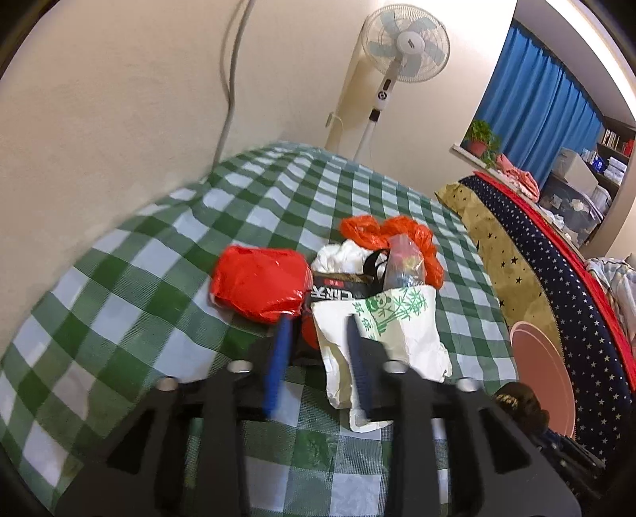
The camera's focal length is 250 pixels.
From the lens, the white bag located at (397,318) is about 16.7 centimetres away.
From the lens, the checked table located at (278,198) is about 29.9 centimetres away.
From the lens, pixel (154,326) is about 12.6 centimetres away.
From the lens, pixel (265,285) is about 16.5 centimetres away.
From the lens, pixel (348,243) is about 24.4 centimetres away.
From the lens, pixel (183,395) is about 6.2 centimetres away.
